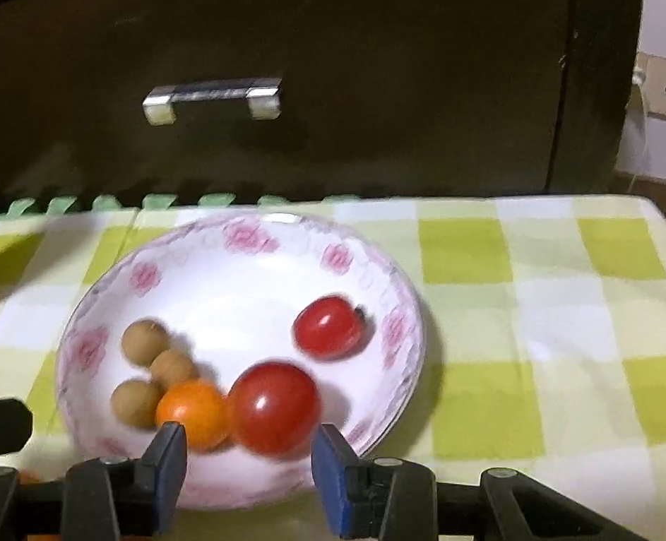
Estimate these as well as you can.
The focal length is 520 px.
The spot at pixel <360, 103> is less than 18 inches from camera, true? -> yes
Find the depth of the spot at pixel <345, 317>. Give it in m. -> The spot at pixel <345, 317> sits about 0.254 metres away.
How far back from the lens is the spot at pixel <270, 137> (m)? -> Roughly 0.349 metres.
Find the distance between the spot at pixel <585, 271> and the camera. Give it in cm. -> The camera is 30.1 centimetres from the spot at pixel <585, 271>.
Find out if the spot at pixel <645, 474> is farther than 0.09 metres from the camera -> yes
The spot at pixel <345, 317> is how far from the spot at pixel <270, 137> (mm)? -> Straight line: 155 millimetres.
